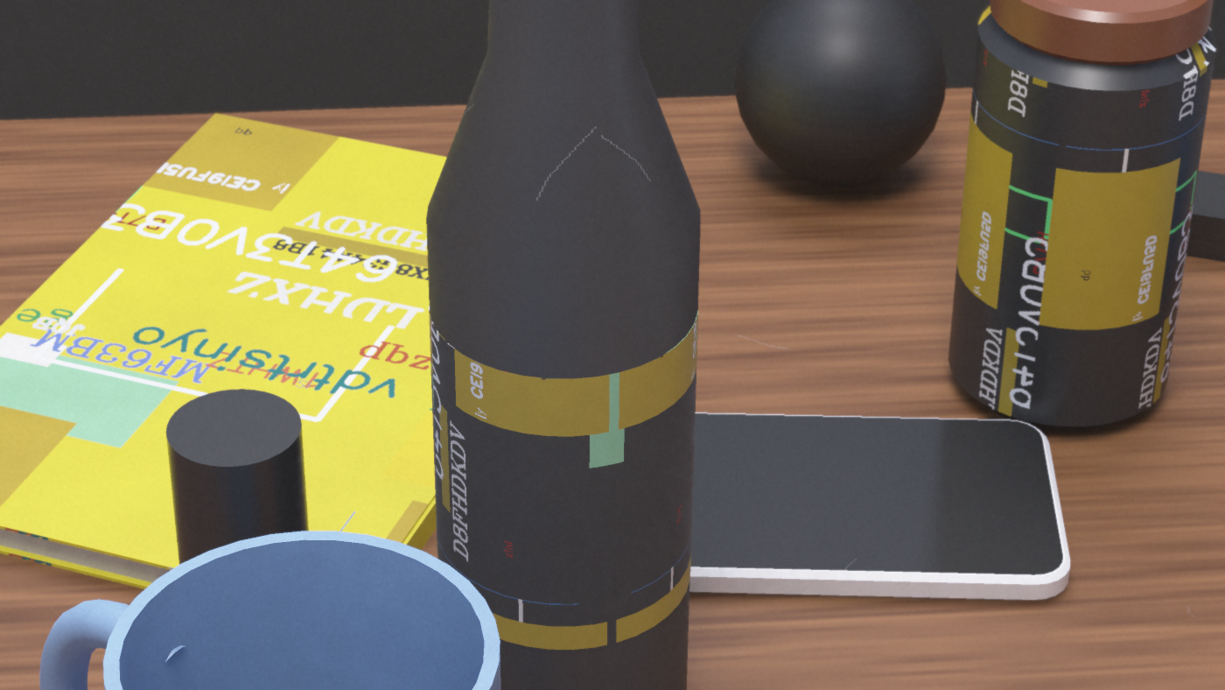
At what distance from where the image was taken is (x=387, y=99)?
125.3 cm

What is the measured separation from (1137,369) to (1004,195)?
0.217 feet

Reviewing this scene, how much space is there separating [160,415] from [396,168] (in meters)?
0.149

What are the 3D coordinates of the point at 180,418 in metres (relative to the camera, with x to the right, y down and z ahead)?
(-0.100, 0.017, 0.632)

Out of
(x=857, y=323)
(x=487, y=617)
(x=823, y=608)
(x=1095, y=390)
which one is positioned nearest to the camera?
(x=487, y=617)

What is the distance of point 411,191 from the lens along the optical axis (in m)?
0.858

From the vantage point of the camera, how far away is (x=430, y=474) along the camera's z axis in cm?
73.3

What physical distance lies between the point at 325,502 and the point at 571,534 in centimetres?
13.3

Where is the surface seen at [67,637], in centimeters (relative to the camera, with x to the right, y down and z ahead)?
(-11.2, 6.0, 56.0)

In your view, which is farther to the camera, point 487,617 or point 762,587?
point 762,587

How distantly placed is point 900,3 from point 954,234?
74 millimetres

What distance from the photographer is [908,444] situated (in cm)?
74.8

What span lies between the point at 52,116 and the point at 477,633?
0.762 meters

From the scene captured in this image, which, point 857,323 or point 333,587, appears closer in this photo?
point 333,587

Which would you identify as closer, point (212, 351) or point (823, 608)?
point (823, 608)

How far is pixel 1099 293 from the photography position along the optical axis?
0.736 meters

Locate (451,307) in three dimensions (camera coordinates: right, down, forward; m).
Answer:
(-0.035, -0.008, 0.588)

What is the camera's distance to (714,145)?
0.903 metres

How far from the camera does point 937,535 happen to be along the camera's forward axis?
714mm

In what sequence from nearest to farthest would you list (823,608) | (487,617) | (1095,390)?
(487,617) → (823,608) → (1095,390)

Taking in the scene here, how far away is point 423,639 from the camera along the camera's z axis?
1.827ft

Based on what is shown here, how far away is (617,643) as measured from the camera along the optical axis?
2.059 feet

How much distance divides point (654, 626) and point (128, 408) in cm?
19.6
